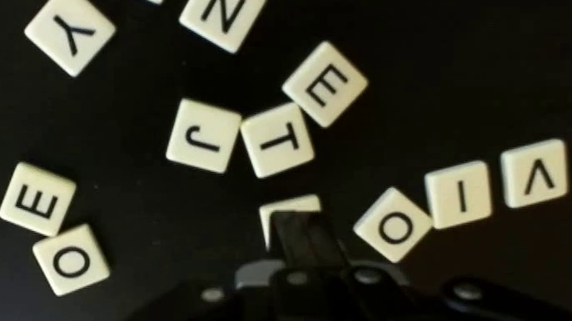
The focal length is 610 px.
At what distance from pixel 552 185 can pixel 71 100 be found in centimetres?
15.4

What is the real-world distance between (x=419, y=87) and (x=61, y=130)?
0.354ft

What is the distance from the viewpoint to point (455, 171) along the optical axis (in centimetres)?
20.2

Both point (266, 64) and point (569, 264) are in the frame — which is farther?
point (569, 264)

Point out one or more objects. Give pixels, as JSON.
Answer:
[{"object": "white tile", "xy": [284, 205]}]

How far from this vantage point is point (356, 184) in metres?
0.198

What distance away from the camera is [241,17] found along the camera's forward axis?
0.174 metres

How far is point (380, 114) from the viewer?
7.59 inches

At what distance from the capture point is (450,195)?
0.672 ft

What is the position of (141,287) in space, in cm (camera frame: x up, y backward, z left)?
(-4.1, -19.3, 4.7)

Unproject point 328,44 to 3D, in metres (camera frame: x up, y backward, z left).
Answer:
(0.034, -0.183, -0.012)

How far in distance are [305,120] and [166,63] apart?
0.045 metres

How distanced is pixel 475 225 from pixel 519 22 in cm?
6.4

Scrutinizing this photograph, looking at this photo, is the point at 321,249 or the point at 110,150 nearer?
the point at 321,249

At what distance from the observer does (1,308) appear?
185 millimetres

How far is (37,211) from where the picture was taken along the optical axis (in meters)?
0.177

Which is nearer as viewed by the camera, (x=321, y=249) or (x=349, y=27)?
(x=321, y=249)

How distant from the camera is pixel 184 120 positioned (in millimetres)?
179
